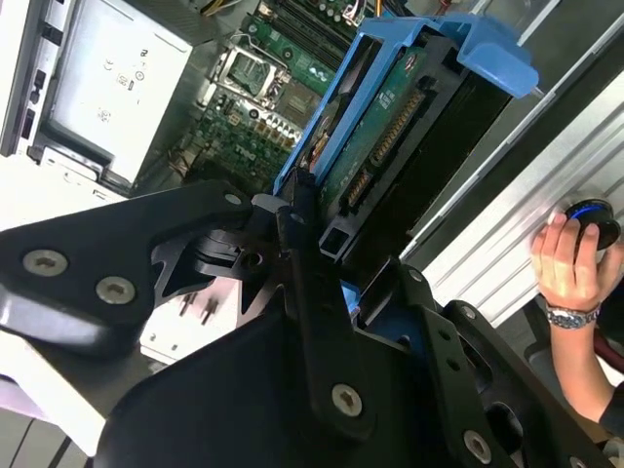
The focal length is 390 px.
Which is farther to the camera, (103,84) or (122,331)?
(103,84)

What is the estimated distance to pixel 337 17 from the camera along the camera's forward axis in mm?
377

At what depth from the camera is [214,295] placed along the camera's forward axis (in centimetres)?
60.0

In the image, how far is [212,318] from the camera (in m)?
0.599

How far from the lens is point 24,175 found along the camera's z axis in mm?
328

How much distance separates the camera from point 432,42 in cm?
11.1

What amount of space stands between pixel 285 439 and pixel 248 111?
0.418 metres

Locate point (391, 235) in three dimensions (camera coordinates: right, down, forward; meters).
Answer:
(0.027, 0.001, 0.129)

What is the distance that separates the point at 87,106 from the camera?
30.2 centimetres

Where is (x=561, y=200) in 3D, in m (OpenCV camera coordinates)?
(0.328, -0.042, 0.501)

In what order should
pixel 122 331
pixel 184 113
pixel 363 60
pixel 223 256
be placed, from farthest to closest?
pixel 184 113
pixel 363 60
pixel 223 256
pixel 122 331

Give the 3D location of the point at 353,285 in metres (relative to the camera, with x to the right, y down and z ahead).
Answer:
(0.015, 0.018, 0.135)

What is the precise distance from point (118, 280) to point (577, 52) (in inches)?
13.08

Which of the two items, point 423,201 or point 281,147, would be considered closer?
point 423,201

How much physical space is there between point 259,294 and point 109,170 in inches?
11.27

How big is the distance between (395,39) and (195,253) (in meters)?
0.098

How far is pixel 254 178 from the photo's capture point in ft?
1.578

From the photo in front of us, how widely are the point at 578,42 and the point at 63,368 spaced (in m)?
0.349

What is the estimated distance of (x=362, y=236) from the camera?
0.424 ft

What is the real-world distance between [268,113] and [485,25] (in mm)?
359

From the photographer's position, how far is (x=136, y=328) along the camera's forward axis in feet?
0.215

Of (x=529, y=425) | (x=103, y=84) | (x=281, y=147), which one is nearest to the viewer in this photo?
(x=529, y=425)

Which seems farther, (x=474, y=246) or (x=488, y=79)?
(x=474, y=246)
